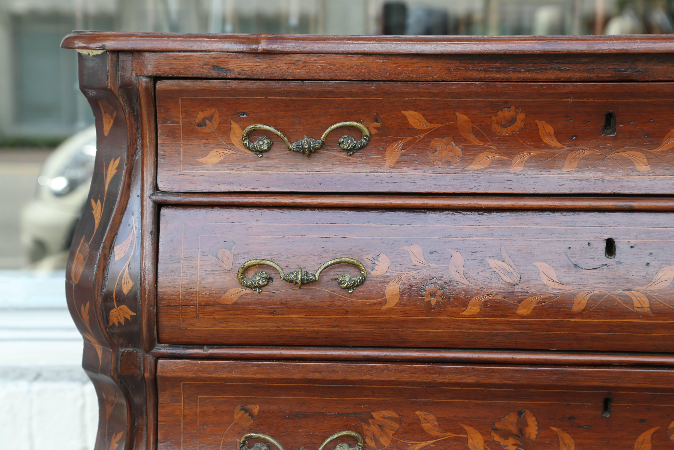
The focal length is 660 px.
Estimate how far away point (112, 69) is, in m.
0.658
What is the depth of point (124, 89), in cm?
66.2
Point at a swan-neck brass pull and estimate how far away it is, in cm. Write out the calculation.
Pixel: (300, 274)
Edge pixels: (236, 275), (366, 274)
Size in the image = √((366 − 236)² + (275 − 274)²) = 130 px
True size ≈ 13.0 cm
Distance = focal length × true size / size in the image = 660 × 13.0 / 130 = 66.0 cm
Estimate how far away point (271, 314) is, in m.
0.665
